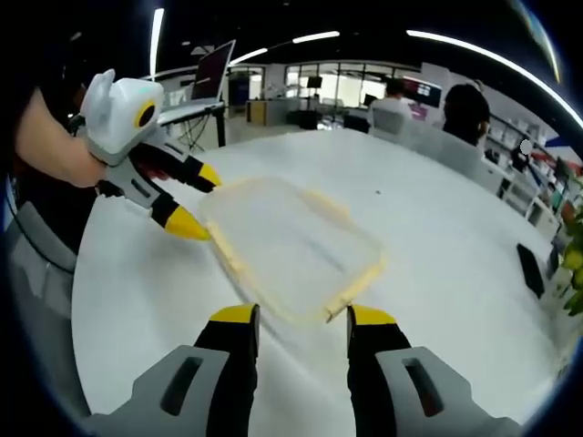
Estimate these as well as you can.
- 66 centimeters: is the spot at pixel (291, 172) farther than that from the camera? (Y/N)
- N
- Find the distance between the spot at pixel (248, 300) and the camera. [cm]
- 17.4 centimeters
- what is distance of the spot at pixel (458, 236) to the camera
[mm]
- 269 millimeters
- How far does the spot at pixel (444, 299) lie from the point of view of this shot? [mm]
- 172 millimeters
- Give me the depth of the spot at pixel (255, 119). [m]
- 4.331 meters
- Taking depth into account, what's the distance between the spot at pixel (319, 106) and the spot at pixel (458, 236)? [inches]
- 205.7 inches
